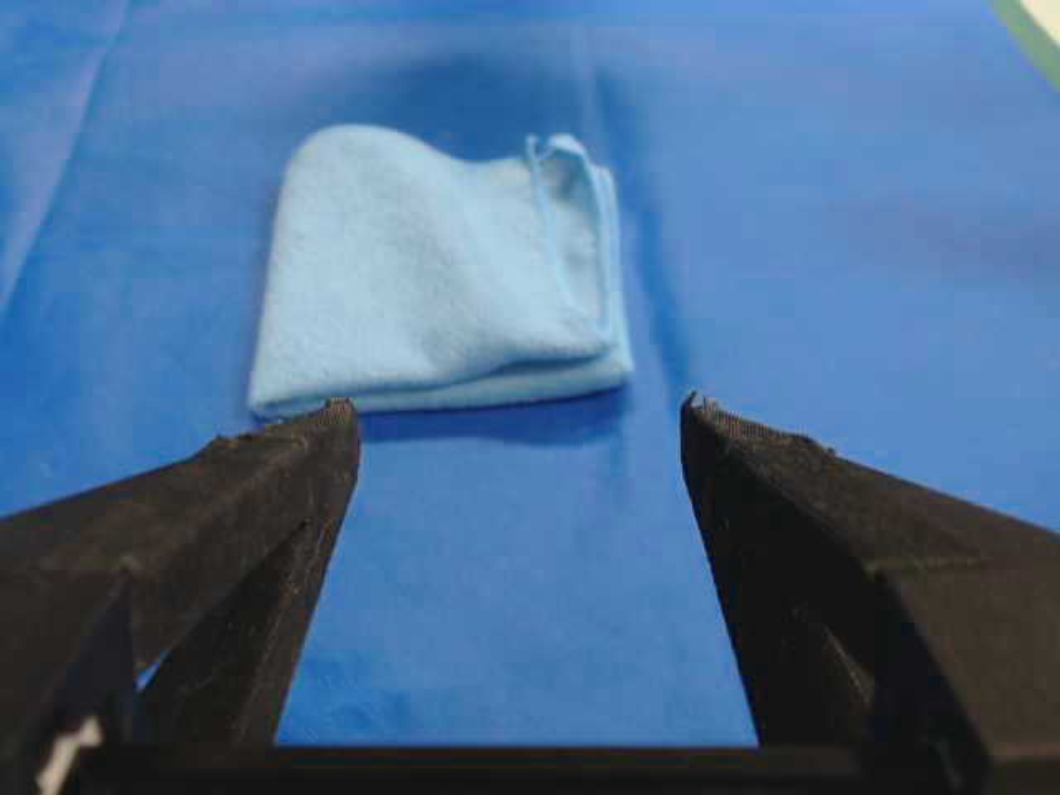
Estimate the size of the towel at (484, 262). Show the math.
Actual size: about 15.1 cm
Edges: (267, 273), (618, 256)
Size in the image = sqrt((618 - 267)^2 + (273 - 256)^2) = 351 px
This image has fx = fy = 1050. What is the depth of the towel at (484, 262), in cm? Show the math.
Distance from the camera = focal length * actual size / size in the image = 1050 * 15.1 / 351 = 45.2 cm
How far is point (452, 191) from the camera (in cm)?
47.7
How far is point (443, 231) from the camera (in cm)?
44.9
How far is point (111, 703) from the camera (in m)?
0.090
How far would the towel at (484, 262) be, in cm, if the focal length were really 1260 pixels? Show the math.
Distance from the camera = focal length * actual size / size in the image = 1260 * 15.1 / 351 = 54.2 cm
